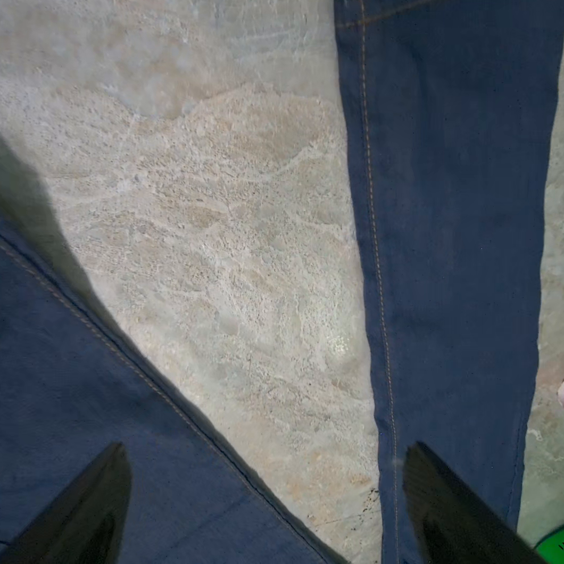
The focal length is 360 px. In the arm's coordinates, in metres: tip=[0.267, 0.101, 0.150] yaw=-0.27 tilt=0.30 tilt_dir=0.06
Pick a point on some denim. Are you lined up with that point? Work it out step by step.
Denim: at (13, 385)
Going straight down, the gripper lands at: (195, 255)
Gap right in the image ~ -0.113 m
Gap up in the image ~ -0.065 m
Image right, in the arm's axes = (cos(yaw), sin(yaw)) = (cos(-0.27), sin(-0.27)) = (0.964, -0.267)
Image up, in the arm's axes = (-sin(yaw), cos(yaw)) = (0.267, 0.964)
Move = gap right * image right + gap up * image up = -0.113 * (0.964, -0.267) + (-0.065) * (0.267, 0.964) = (-0.126, -0.032) m
Target = tip + move = (0.267, 0.101) + (-0.126, -0.032) = (0.141, 0.069) m
Distance to move = sqrt((-0.126)**2 + (-0.032)**2) = 0.130 m
Lined up (within 0.02 m)? 0.130 >= 0.02, so no
